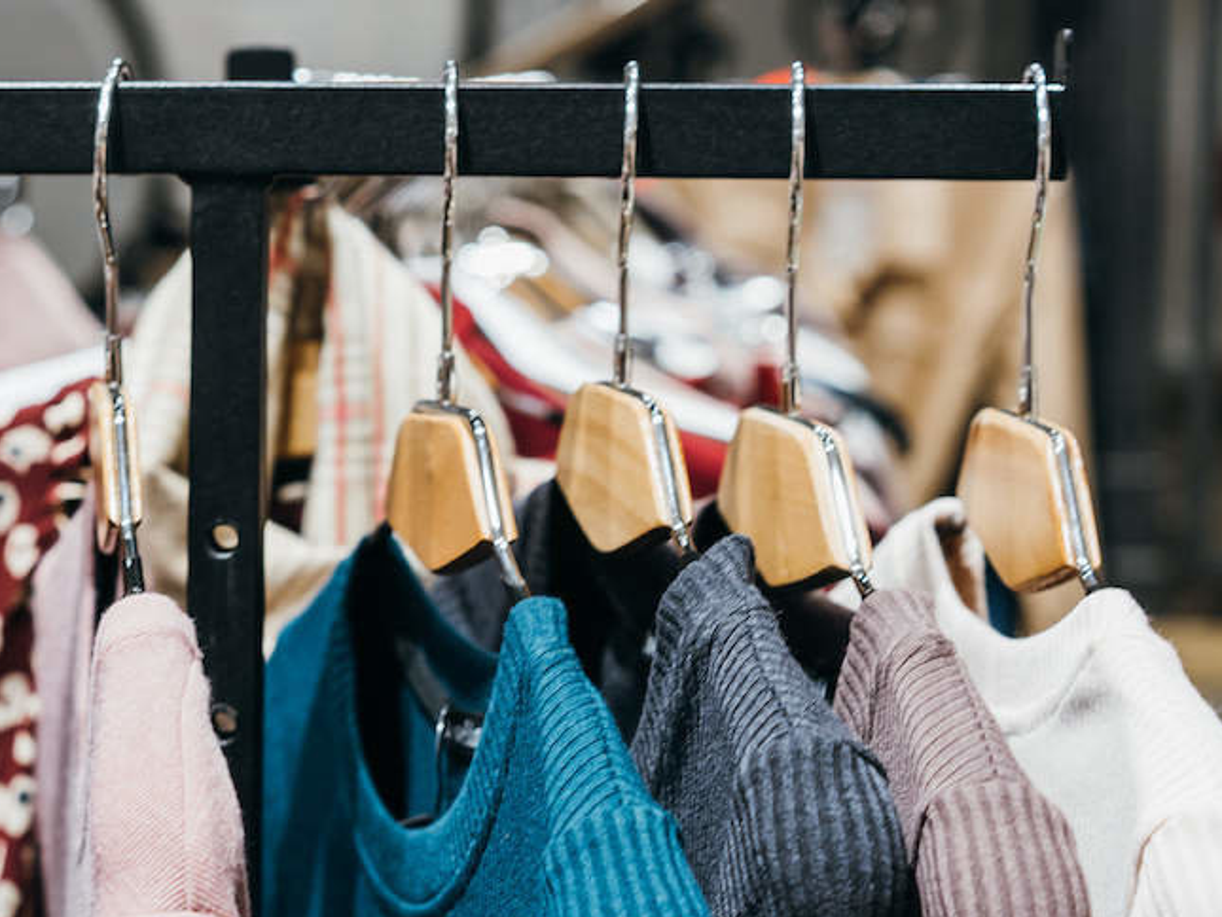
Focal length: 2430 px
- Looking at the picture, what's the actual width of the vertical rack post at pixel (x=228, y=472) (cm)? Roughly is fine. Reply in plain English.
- I'd say 3 cm.
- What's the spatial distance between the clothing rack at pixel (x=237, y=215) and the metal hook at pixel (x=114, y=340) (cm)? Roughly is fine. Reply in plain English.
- Straight line: 6 cm.
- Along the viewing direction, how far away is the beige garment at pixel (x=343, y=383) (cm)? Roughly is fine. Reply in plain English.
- Looks like 118 cm.
